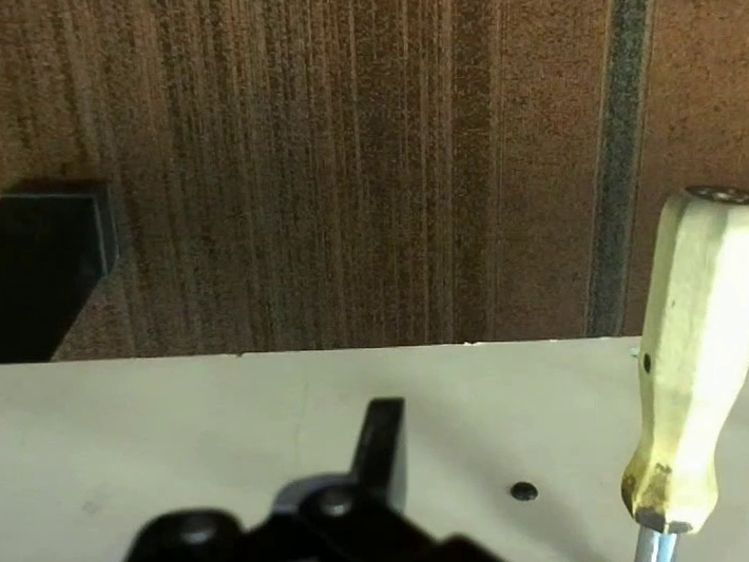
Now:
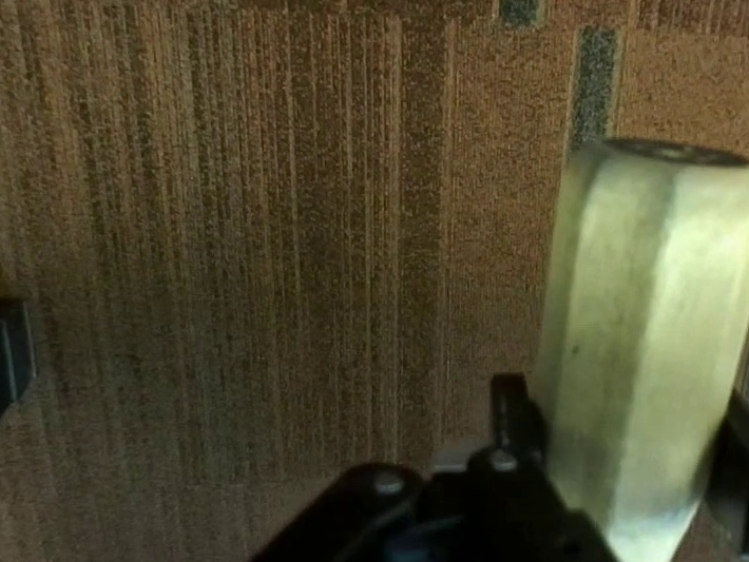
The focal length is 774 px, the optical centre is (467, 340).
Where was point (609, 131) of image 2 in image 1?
[649, 8]
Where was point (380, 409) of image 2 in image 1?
[436, 289]
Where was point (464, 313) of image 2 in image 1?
[514, 192]
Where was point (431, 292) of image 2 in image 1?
[483, 171]
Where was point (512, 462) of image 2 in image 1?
on the gripper
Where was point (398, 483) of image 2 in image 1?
on the gripper
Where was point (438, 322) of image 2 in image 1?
[489, 201]
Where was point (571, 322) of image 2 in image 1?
moved
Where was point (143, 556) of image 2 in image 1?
hidden
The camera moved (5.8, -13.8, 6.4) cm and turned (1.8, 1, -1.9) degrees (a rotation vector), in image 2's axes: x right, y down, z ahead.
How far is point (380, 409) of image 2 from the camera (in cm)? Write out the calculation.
In image 1: (436, 289)
Lens distortion: small
With the camera's turn undone = (436, 289) rotated by (-1.8, -1, 1.9) degrees = (424, 312)
Shift in y = 312 - 409 = -97 px
Pixels from centre = 312 - 340 = -28 px
Depth = (focal length × move down - pixels from centre × move ahead) / shift = (774 × (-13.8) - (-28) × 6.4) / (-97) = (-10681.2 - (-179.2)) / (-97) = -10502 / (-97) = 108.3 cm
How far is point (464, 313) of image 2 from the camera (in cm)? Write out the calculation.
In image 1: (514, 192)
Lens distortion: small
With the camera's turn undone = (514, 192) rotated by (-1.8, -1, 1.9) degrees = (505, 219)
Shift in y = 219 - 313 = -94 px
Pixels from centre = 219 - 340 = -121 px
Depth = (focal length × move down - pixels from centre × move ahead) / shift = (774 × (-13.8) - (-121) × 6.4) / (-94) = (-10681.2 - (-774.4)) / (-94) = -9906.8 / (-94) = 105.4 cm
